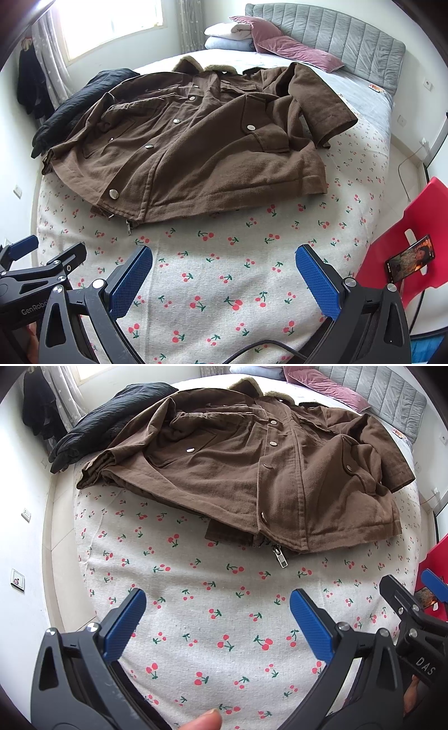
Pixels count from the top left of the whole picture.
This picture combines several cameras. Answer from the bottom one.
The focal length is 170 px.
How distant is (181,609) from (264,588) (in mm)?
88

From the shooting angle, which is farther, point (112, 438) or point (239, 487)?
point (112, 438)

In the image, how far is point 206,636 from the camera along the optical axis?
0.150 metres

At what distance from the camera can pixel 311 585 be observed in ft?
0.562

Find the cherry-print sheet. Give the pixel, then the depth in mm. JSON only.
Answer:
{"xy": [210, 631], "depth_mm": 153}

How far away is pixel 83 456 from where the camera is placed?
34.6 centimetres

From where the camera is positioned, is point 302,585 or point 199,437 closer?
point 302,585

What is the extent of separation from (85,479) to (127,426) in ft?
0.540

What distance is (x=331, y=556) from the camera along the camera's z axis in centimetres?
18.5

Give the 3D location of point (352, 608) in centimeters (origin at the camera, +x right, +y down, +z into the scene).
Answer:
(16.5, 8.0, 15.2)

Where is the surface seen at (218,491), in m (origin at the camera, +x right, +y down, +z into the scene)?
(0.002, -0.062, 0.205)

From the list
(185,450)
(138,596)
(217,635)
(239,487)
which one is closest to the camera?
(138,596)

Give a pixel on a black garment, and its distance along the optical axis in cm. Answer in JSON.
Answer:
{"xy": [92, 424], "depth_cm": 29.9}

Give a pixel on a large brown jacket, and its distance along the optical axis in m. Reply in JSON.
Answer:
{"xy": [238, 458], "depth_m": 0.264}

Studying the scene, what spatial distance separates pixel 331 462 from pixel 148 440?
31.8cm

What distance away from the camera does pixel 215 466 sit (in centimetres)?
25.0

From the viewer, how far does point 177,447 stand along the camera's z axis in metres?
0.289

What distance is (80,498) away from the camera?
252 mm

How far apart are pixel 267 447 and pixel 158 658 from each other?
1.163 ft

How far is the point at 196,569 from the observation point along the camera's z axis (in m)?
0.185
